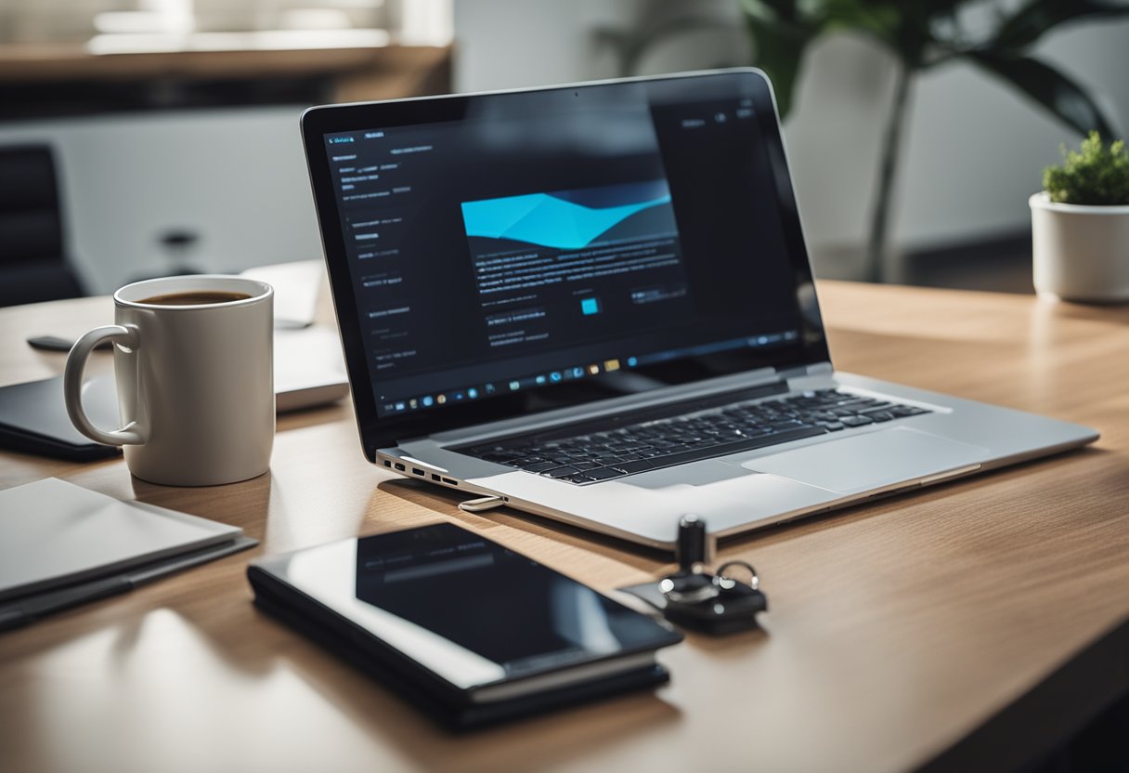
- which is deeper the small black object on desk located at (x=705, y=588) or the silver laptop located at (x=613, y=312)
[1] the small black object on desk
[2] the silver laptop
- 2
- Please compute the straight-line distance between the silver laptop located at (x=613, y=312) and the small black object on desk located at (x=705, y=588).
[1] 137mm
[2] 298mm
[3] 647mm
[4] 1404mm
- 2
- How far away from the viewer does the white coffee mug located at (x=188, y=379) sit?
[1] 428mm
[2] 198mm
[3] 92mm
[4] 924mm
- 4
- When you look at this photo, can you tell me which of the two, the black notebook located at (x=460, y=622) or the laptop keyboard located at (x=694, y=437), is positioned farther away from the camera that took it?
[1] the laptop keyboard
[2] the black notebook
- 1
